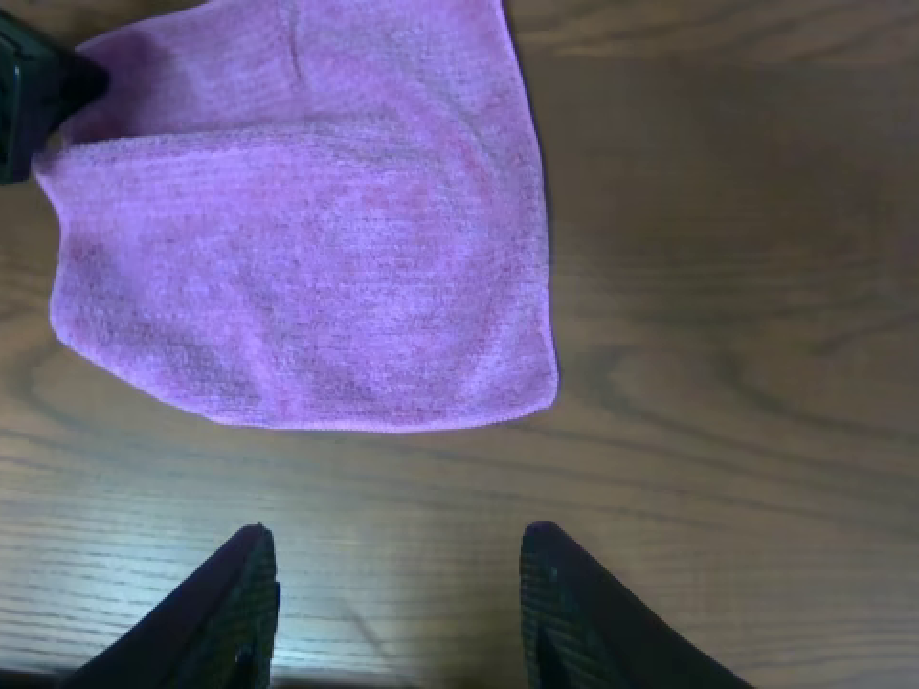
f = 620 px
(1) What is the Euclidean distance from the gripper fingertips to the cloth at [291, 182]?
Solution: 12.2in
